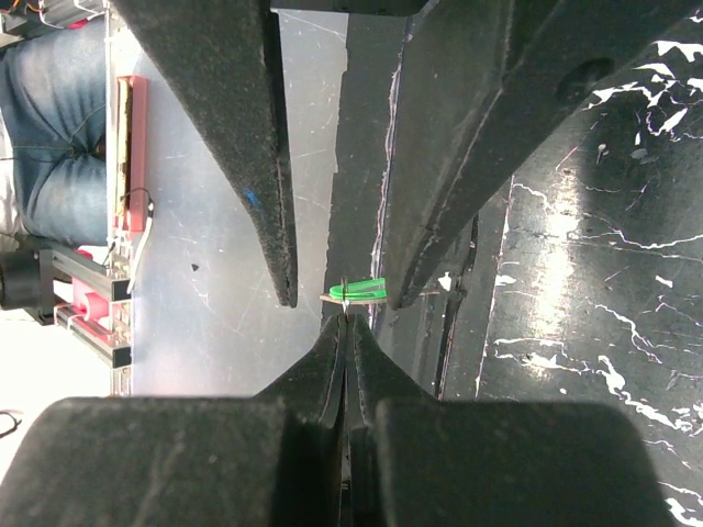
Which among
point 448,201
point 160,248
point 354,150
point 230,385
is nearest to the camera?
point 448,201

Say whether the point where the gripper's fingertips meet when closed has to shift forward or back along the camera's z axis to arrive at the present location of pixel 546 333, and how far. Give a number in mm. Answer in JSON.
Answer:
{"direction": "forward", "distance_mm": 120}

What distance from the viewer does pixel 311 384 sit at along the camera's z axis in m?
0.085

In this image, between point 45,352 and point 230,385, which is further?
point 45,352

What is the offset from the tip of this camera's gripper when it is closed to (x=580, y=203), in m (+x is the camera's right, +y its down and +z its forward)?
(0.135, -0.057, 0.101)

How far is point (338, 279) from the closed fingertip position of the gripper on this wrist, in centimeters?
22.7

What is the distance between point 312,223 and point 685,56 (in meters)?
0.276

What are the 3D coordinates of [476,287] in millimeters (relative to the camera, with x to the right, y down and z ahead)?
(87, 13, 301)

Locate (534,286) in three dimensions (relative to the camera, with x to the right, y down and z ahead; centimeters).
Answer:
(11.5, 1.1, 27.2)

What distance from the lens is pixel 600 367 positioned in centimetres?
25.2

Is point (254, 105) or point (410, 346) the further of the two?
point (410, 346)

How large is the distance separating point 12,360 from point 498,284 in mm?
2269

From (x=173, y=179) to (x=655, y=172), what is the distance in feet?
1.631

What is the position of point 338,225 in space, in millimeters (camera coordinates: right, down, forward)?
(-11, -36, 369)

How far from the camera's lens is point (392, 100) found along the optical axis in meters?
0.323

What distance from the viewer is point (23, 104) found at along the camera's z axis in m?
0.771

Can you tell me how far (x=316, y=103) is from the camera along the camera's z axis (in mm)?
372

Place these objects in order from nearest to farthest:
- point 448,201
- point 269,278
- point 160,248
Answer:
point 448,201
point 269,278
point 160,248

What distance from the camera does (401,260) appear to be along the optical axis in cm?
11.4

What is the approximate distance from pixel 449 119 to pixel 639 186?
0.680 feet

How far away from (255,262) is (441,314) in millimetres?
212

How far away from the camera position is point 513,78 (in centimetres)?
6.3

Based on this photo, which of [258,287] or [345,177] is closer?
[345,177]

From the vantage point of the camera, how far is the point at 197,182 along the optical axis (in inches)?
19.77

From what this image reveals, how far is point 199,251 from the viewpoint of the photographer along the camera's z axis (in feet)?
1.682

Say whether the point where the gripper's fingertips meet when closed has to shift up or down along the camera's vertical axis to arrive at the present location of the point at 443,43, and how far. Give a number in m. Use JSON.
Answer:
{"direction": "up", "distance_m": 0.063}

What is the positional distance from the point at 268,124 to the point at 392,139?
272 millimetres
